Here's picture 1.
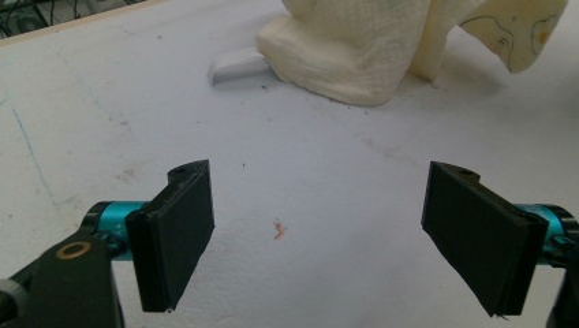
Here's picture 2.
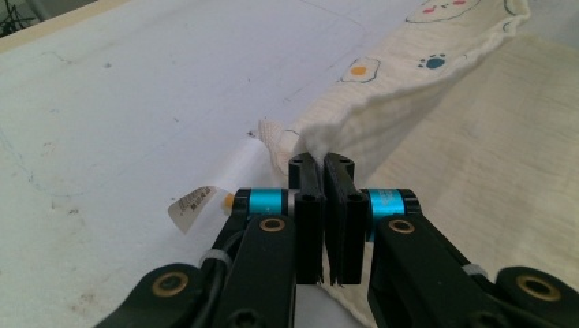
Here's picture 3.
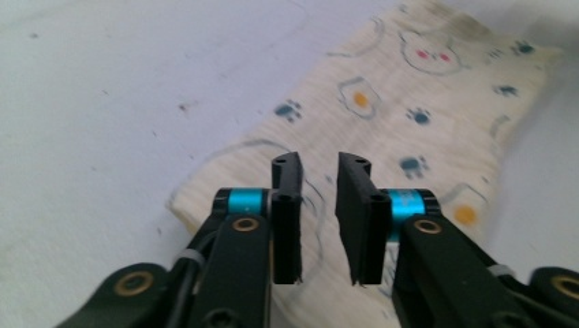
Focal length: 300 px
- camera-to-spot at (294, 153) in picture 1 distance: 201mm
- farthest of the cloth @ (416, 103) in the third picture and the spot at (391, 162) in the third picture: the cloth @ (416, 103) in the third picture
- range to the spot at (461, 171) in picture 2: 180mm
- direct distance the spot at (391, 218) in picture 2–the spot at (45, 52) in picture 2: 338mm
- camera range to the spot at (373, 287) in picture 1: 139mm
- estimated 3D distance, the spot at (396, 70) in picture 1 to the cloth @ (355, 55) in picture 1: 34mm
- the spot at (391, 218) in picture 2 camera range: 75mm
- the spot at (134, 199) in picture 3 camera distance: 156mm
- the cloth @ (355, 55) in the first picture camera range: 237mm
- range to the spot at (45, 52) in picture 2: 271mm
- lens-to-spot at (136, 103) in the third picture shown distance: 200mm
